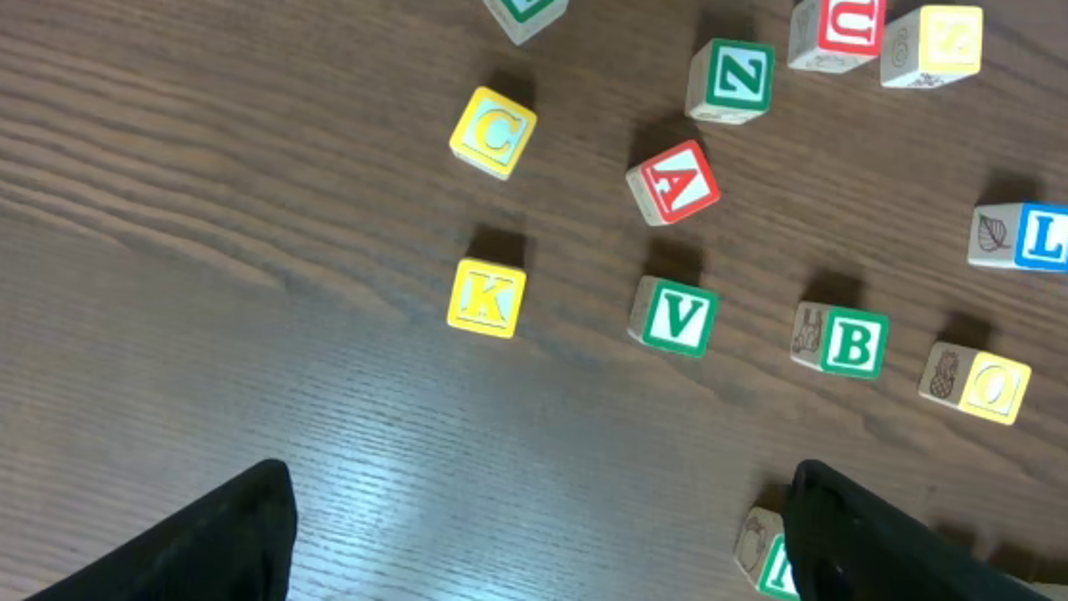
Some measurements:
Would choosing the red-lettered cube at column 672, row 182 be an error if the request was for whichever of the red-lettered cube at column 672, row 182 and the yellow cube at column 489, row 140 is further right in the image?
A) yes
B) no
B)
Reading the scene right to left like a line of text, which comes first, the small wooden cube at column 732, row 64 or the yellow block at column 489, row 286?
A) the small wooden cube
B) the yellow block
A)
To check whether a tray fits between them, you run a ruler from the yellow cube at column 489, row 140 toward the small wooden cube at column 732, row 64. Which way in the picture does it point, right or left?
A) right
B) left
A)
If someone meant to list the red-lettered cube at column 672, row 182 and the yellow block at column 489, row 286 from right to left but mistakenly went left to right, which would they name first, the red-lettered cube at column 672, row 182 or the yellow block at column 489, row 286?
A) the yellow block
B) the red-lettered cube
A)
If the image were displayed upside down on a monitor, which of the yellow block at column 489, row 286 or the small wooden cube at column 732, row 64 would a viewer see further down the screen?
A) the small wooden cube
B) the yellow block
A)
